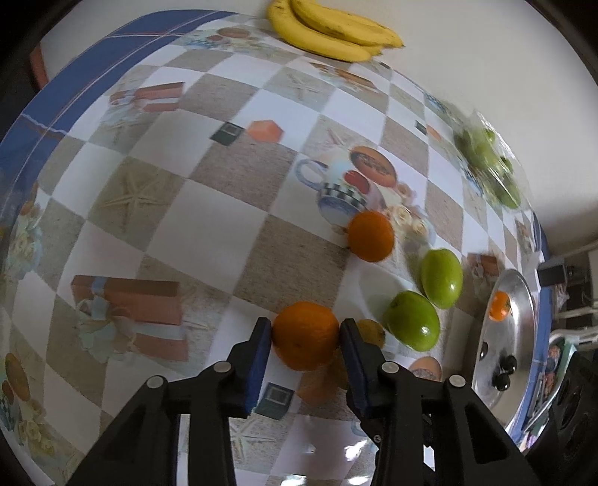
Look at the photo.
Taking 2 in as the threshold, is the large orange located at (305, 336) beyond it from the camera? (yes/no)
yes
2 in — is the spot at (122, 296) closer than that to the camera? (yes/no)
no
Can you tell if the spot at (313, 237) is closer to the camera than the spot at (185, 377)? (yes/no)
no
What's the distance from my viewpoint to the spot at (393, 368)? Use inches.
2.9 in
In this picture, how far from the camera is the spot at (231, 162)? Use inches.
6.2 in
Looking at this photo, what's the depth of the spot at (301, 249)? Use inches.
6.3 in
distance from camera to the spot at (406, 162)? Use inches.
8.4 in
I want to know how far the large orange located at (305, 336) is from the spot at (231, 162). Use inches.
5.2 in
